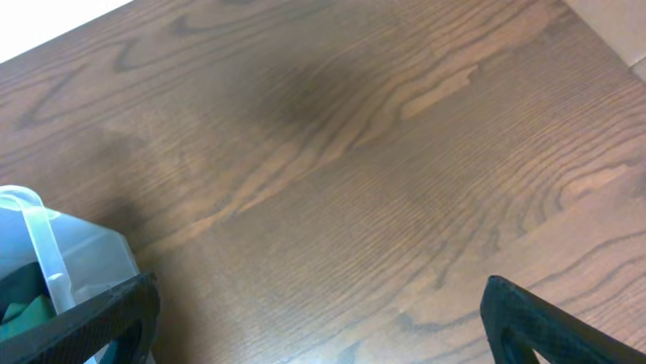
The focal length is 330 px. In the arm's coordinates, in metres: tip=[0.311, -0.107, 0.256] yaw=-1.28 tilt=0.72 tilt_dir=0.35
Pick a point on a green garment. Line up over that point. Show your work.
Green garment: at (25, 316)
Going straight down, the gripper lands at: (334, 285)
Gap right in the image ~ -0.201 m
Gap up in the image ~ -0.018 m
Image right, in the arm's axes = (cos(yaw), sin(yaw)) = (cos(-1.28), sin(-1.28)) = (0.287, -0.958)
Image up, in the arm's axes = (-sin(yaw), cos(yaw)) = (0.958, 0.287)
Move = gap right * image right + gap up * image up = -0.201 * (0.287, -0.958) + (-0.018) * (0.958, 0.287) = (-0.075, 0.187) m
Target = tip + move = (0.311, -0.107) + (-0.075, 0.187) = (0.236, 0.080) m
Distance to move = sqrt((-0.075)**2 + 0.187**2) = 0.201 m
Lined up already (within 0.02 m)? 0.201 >= 0.02, so no
